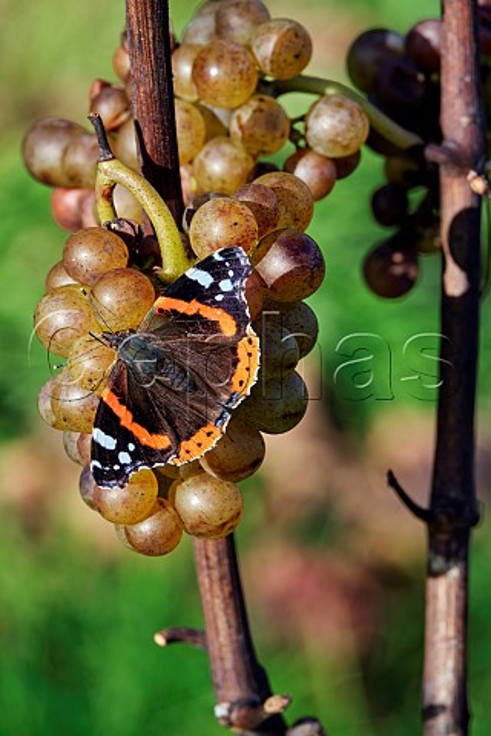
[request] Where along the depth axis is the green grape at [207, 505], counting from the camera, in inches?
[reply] 14.1 inches
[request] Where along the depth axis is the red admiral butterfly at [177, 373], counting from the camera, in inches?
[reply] 15.1 inches
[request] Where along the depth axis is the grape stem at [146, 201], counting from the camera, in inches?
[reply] 13.8 inches
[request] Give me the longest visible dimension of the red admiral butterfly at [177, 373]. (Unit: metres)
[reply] 0.056 metres
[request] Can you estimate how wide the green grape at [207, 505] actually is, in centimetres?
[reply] 1.5 centimetres
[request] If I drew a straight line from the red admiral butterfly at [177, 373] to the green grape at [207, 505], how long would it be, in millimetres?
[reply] 39 millimetres
